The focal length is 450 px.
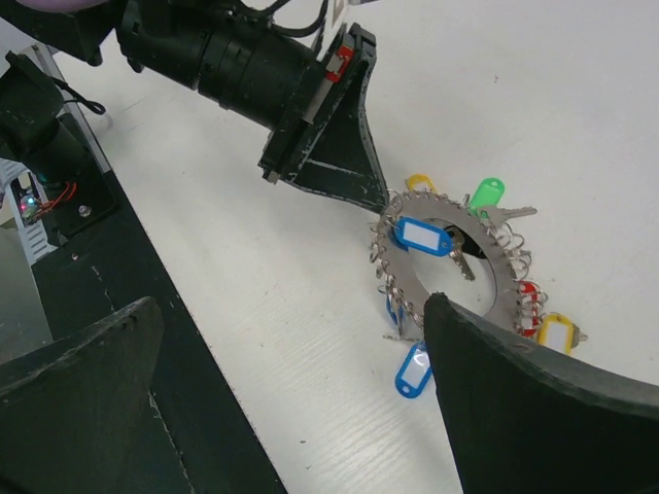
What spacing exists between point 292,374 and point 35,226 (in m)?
0.353

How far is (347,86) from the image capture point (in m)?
0.259

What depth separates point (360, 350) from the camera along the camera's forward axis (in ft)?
1.208

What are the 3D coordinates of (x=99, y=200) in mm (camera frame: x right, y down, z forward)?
(-259, -53, 480)

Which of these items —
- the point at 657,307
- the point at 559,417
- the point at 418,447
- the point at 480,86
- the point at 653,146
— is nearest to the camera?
the point at 559,417

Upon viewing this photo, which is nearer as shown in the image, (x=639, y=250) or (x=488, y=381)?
(x=488, y=381)

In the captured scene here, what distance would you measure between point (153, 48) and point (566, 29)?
476 millimetres

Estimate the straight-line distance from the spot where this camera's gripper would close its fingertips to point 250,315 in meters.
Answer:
0.257

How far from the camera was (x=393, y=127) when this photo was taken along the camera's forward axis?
48.2cm

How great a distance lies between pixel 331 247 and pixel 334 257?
0.012 m

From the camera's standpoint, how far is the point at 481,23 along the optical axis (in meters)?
0.547

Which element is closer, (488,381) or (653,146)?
(488,381)

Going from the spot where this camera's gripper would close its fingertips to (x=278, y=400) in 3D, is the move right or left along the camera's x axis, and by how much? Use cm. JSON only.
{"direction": "left", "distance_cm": 2.9}

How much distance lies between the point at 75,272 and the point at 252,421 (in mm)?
250

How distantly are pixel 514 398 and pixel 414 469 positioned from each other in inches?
10.48

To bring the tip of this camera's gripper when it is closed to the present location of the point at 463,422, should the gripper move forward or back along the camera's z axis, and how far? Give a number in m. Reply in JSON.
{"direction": "back", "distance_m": 0.033}

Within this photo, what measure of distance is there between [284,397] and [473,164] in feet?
0.929

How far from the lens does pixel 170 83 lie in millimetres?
568

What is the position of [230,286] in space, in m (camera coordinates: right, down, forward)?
(-0.094, 0.038, 0.413)

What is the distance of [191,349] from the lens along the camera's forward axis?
38.7 cm

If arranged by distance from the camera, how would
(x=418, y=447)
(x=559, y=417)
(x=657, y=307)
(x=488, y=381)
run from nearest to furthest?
(x=559, y=417), (x=488, y=381), (x=418, y=447), (x=657, y=307)

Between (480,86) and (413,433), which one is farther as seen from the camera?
(480,86)

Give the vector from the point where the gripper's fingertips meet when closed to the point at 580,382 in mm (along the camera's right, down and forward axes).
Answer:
(56, 4, -69)

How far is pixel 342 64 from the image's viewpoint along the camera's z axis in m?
0.243

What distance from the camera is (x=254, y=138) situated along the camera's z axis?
501mm

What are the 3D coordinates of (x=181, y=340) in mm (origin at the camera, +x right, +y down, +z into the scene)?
(-134, 85, 393)

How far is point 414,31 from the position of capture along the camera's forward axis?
21.85 inches
